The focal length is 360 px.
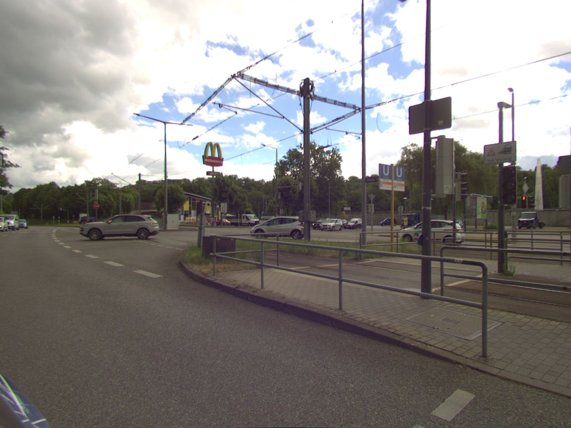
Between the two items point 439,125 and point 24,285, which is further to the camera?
point 24,285

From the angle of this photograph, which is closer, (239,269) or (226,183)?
(239,269)

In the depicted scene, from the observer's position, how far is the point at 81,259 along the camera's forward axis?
13651 millimetres

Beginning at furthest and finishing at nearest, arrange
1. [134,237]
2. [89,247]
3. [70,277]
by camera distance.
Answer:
1. [134,237]
2. [89,247]
3. [70,277]

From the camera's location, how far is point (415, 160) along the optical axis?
5681 centimetres

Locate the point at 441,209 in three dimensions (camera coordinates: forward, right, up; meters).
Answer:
(58.81, 26.00, 0.67)

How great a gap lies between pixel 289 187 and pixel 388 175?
47.5m

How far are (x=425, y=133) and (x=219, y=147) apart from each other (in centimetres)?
6351

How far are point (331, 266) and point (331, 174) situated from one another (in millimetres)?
59361

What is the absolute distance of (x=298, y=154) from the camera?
68976 millimetres

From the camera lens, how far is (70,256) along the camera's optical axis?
1475cm

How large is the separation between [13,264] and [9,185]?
126 ft

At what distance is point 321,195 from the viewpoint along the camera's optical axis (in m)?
75.0

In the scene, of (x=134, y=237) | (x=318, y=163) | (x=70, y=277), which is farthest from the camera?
(x=318, y=163)

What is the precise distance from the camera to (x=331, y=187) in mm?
71377

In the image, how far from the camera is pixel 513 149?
8375 mm

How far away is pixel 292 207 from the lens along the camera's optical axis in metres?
70.8

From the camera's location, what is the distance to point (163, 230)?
24788 mm

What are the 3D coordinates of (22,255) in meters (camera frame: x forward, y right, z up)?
(15.33, -11.14, -1.73)

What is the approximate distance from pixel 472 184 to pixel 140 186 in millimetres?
48089

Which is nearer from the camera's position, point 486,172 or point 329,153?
point 486,172

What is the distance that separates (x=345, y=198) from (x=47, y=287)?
2572 inches

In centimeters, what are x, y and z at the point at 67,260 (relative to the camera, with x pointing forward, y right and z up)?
(1351, -816, -168)
